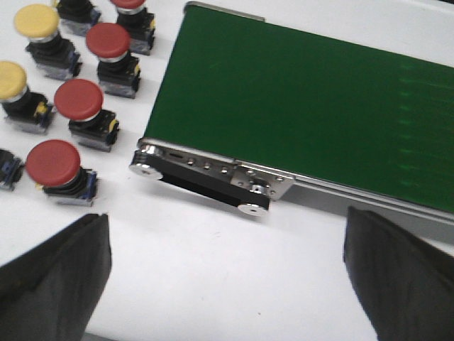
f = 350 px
Q: Figure out if the end effector must move up or down in its own image frame to point at the red button at [108, 39].
A: down
B: up
A: B
Q: In the image from the wrist camera, what shift lines the gripper up on the yellow button at [35, 20]?
A: 6.5 inches to the right / 2.9 inches up
B: 6.5 inches to the right / 2.9 inches down
C: 6.5 inches to the left / 2.9 inches up
D: 6.5 inches to the left / 2.9 inches down
A: C
Q: What distance along the pointing axis separates the jaws from the yellow button at [35, 20]?
A: 9.4 inches
B: 6.2 inches
C: 4.1 inches
D: 2.7 inches
A: A
Q: Is the red button at [108, 39] left or right of the gripper, and by how much?
A: 4.0 inches to the right
B: 4.0 inches to the left
A: B
Q: Looking at the image, is the red cap at [52, 163] situated on the gripper's left or right?
A: right
B: left
A: B
